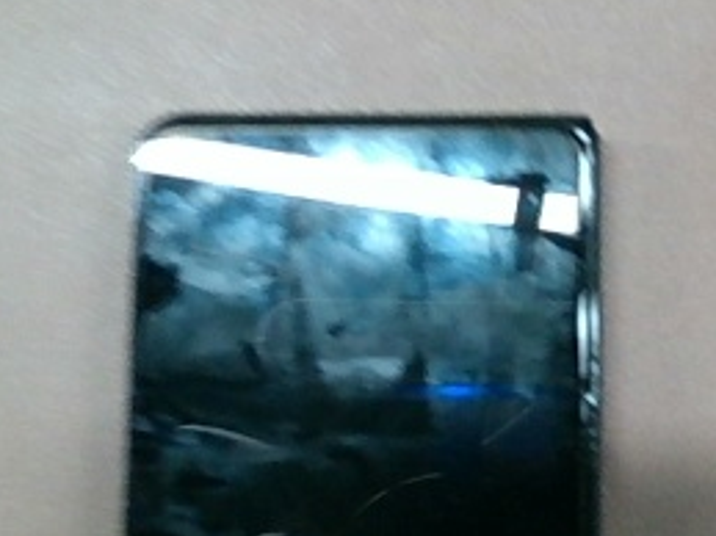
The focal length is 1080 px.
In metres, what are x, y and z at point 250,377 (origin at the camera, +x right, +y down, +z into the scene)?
(-0.015, 0.016, 0.161)

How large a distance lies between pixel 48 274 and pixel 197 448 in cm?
4.0

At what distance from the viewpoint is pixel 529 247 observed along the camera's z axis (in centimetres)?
15.8

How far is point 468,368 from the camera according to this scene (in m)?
0.16

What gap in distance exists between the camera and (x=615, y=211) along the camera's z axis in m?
0.17

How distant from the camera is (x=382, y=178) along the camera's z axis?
0.529 feet

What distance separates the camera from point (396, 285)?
160 millimetres

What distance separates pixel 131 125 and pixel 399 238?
5.0 cm

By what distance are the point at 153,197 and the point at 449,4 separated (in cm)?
5.6

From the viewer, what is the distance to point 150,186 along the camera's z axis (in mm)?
165

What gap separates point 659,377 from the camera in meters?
0.17

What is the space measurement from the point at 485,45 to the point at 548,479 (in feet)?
0.23

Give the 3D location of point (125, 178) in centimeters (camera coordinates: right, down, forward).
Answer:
(-3.7, -1.5, 17.7)

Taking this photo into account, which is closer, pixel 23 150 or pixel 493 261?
pixel 493 261

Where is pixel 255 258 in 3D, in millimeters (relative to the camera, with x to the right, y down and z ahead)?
(-15, -2, 162)

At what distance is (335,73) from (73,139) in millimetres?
44

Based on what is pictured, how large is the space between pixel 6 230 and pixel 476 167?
0.08m

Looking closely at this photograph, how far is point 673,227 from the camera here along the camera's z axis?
168mm

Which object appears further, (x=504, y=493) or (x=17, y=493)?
(x=17, y=493)

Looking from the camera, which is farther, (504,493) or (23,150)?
(23,150)

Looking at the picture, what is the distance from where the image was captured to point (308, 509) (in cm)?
16.0
